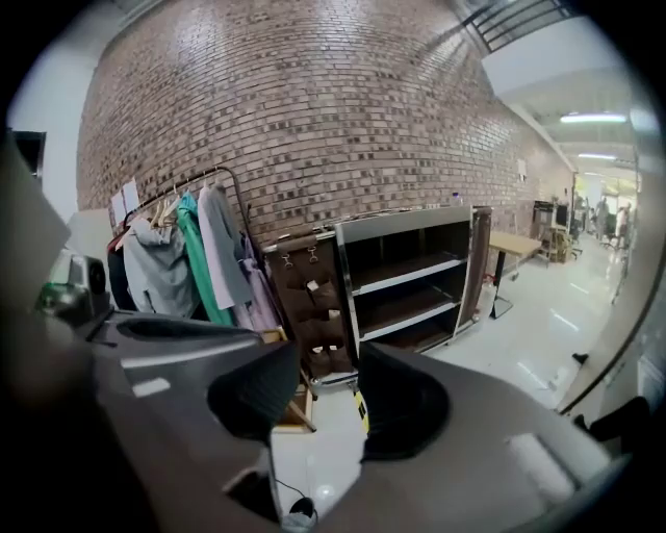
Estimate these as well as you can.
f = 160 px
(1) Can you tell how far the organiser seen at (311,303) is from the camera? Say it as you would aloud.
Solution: six hundred seventy-six millimetres
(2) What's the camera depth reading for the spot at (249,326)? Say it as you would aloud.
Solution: eight hundred sixty-eight millimetres
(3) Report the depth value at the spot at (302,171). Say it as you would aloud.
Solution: nine hundred sixty-four millimetres
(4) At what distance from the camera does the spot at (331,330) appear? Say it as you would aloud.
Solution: seven hundred fifty-nine millimetres
